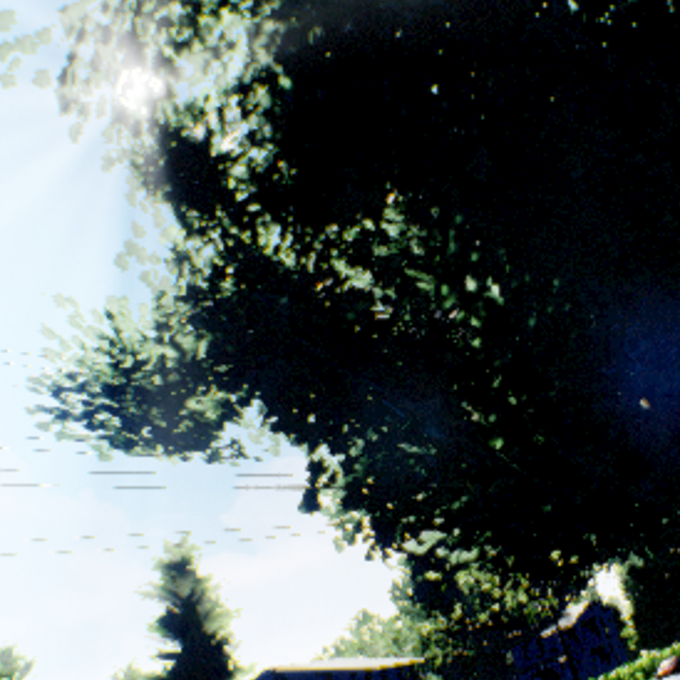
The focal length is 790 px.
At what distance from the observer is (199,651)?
6803cm

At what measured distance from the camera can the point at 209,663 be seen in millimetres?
69694

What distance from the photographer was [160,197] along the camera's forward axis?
1439 centimetres

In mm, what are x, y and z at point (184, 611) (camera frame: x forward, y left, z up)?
(70224, 12384, -23370)

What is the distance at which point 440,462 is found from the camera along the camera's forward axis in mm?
18641

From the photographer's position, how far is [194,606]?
71.3 m

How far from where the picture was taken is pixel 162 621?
232ft

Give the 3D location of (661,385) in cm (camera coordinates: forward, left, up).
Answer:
(1145, -495, -72)

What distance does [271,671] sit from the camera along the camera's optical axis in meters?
50.3

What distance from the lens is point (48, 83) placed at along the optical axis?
13.3 meters

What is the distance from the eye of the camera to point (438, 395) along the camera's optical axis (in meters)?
9.82
